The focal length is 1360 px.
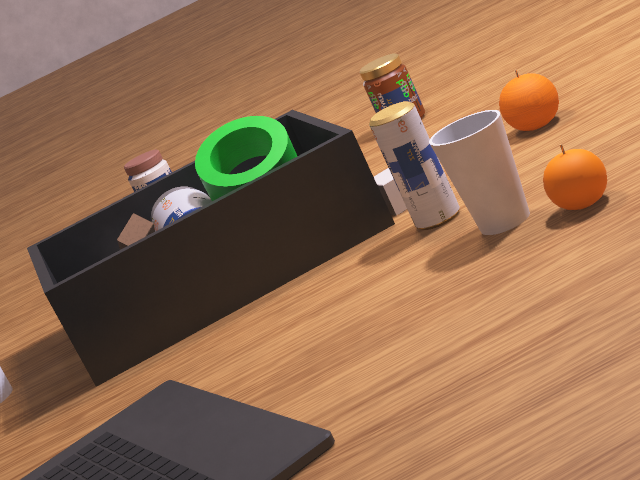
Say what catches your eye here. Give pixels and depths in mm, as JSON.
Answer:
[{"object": "cup", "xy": [483, 170], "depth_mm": 1345}, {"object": "jar", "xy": [389, 83], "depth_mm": 1892}]

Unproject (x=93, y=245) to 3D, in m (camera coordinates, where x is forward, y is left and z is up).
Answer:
(1.707, 0.284, -0.007)

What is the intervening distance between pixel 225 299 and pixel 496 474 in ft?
2.017

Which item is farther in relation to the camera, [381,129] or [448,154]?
[381,129]

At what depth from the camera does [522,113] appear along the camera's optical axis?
1611 millimetres

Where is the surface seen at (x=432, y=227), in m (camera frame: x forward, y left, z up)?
(1.473, -0.122, 0.014)

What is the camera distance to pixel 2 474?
1367mm

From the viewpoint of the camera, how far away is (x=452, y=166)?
4.441 feet

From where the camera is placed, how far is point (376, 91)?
1.901 m

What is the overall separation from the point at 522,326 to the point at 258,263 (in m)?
0.437

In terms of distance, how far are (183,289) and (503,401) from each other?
0.543m

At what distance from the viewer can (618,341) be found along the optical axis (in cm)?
104.7

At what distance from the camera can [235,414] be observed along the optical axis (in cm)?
121.3

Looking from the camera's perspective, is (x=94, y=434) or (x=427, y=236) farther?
(x=427, y=236)

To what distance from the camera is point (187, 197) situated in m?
1.590

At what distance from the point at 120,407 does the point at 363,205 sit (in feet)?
1.172

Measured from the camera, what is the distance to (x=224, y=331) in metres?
1.468

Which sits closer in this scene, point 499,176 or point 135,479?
point 135,479
